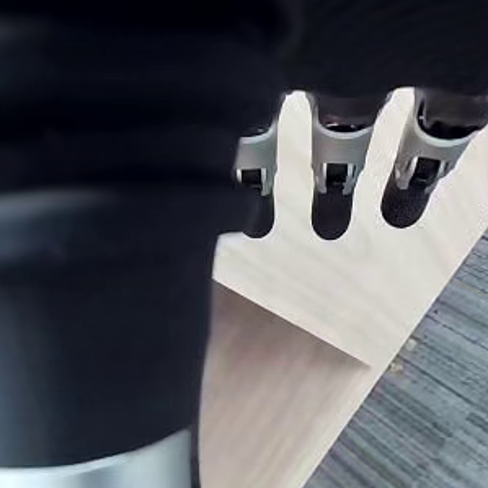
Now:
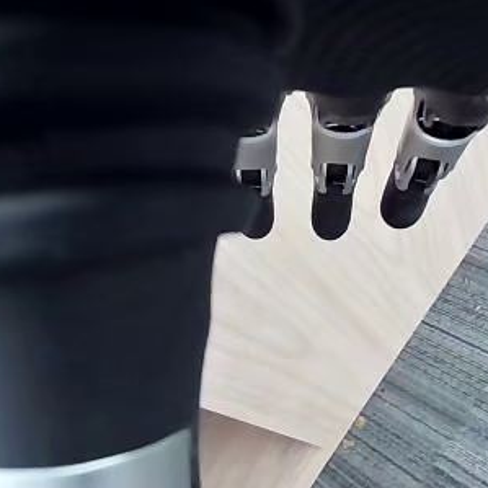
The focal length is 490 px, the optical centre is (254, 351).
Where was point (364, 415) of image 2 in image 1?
[415, 337]
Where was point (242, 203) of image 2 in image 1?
on the gripper
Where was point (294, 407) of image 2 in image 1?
[348, 318]
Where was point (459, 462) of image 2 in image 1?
out of view
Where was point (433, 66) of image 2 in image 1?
on the gripper
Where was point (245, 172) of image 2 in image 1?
on the gripper
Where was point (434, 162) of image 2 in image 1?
on the gripper
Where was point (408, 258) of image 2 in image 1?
[477, 159]
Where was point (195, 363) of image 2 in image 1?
on the gripper
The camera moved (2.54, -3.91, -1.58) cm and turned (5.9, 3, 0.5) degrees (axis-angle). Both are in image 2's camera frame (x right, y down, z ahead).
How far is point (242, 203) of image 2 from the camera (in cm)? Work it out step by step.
In image 1: it moves with the camera, so can't triangulate
Depth by eye ~ 6.0 cm
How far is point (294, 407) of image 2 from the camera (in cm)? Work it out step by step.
In image 1: (348, 318)
Lens distortion: small
With the camera's turn undone = (348, 318) rotated by (-5.9, -3, -0.5) degrees = (321, 368)
Disparity in y = 368 - 407 = -39 px
Pixels from centre = 368 - 351 = 17 px
Depth = (focal length * move down - pixels from centre * move ahead) / disparity = (490 * (-3.91) - 17 * (-1.58)) / (-39) = (-1915.9 - (-26.86)) / (-39) = -1889.04 / (-39) = 48.4 cm
